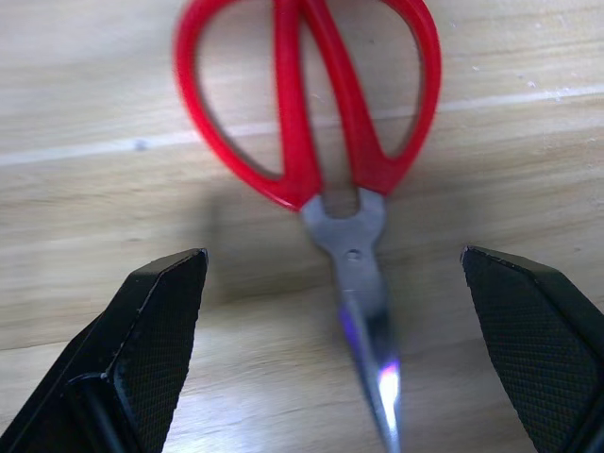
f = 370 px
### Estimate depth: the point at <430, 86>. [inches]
5.0 inches

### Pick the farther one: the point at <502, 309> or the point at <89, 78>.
The point at <89, 78>

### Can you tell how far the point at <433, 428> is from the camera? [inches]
4.3 inches

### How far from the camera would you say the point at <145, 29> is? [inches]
5.1 inches

